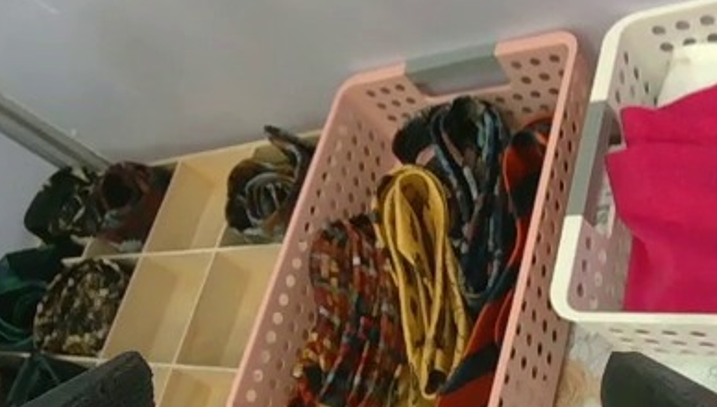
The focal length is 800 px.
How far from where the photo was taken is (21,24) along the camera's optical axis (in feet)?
2.398

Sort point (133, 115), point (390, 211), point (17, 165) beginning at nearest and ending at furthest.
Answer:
1. point (390, 211)
2. point (133, 115)
3. point (17, 165)

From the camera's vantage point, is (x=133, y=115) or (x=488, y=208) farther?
(x=133, y=115)

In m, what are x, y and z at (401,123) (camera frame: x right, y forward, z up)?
(0.036, 0.661, 0.065)

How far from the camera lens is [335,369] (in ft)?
1.712

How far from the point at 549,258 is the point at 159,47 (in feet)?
1.310

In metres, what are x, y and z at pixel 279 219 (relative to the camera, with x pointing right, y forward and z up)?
(-0.062, 0.642, -0.013)

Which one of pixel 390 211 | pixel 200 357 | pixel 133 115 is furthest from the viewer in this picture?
pixel 133 115

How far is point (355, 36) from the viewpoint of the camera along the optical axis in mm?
611

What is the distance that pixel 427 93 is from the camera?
62.1cm

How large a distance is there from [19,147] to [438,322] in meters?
0.615

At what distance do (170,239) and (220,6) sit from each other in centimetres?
26.3

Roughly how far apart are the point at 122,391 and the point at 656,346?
37.3 centimetres

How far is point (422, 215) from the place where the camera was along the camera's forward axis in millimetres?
568

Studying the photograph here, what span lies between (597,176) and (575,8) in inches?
4.85

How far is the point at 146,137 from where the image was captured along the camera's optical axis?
2.834ft

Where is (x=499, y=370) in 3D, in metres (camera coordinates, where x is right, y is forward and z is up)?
(0.077, 0.428, -0.091)

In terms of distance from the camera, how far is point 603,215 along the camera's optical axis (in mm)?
463

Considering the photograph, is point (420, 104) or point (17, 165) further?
point (17, 165)

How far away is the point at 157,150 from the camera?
34.94 inches

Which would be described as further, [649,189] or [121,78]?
[121,78]

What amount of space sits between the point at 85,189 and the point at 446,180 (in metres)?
0.488

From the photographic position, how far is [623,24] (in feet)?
1.642
